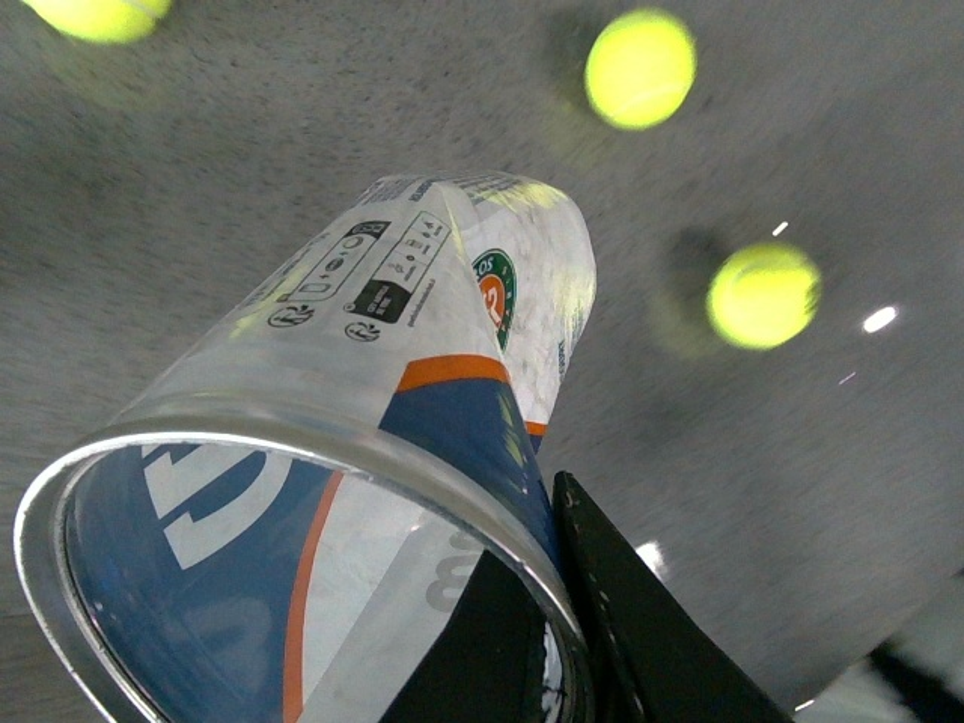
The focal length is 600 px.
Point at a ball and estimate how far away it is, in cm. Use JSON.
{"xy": [640, 67], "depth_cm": 35.0}
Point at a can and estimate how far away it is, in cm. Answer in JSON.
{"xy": [366, 405], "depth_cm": 6.9}
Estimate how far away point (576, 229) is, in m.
0.200
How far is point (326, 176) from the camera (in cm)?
33.4
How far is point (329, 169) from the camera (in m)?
0.335
